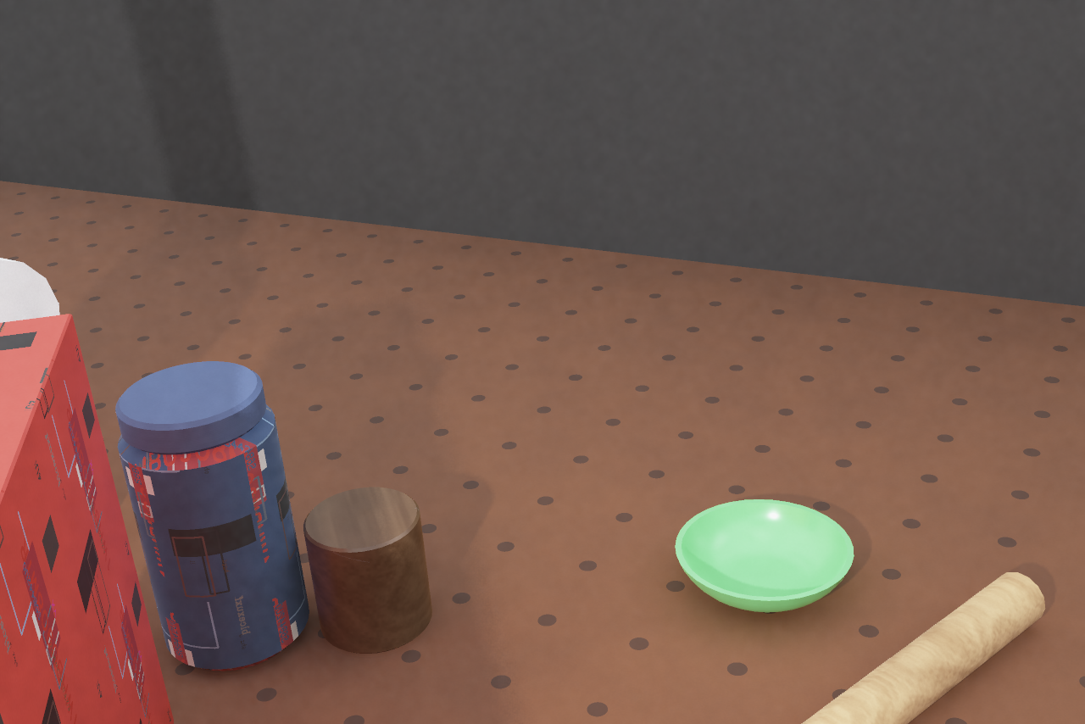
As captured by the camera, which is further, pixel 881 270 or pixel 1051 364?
pixel 881 270

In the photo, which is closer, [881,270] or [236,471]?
[236,471]

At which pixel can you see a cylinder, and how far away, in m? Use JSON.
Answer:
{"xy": [369, 569], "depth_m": 0.571}

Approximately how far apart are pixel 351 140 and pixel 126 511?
485 millimetres

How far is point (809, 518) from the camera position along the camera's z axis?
637 mm

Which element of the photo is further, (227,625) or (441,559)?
(441,559)

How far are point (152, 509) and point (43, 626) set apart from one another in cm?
17.3

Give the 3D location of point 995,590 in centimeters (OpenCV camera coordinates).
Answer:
(20.4, 10.3, 56.5)

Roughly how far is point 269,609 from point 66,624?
18.1 cm

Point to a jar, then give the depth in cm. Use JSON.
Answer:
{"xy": [213, 514], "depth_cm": 54.5}

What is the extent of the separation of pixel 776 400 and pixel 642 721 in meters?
0.301

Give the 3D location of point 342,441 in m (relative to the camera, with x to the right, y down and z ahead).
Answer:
(-0.125, 0.049, 0.780)

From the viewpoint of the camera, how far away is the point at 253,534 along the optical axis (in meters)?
0.559

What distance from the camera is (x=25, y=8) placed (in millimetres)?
1217

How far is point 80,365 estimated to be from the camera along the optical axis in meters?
0.473

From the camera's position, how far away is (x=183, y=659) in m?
0.585

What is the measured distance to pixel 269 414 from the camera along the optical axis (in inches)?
22.45

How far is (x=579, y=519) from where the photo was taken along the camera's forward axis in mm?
685

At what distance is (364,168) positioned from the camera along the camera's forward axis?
3.662ft
